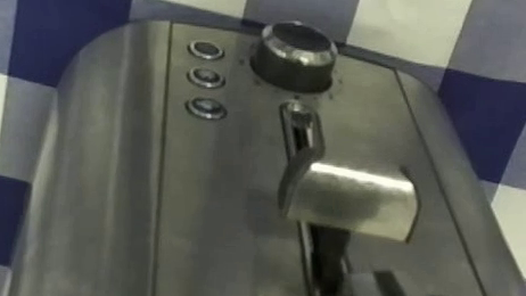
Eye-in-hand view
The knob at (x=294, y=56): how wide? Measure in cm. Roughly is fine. 3 centimetres
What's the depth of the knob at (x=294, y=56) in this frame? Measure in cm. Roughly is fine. 27 centimetres
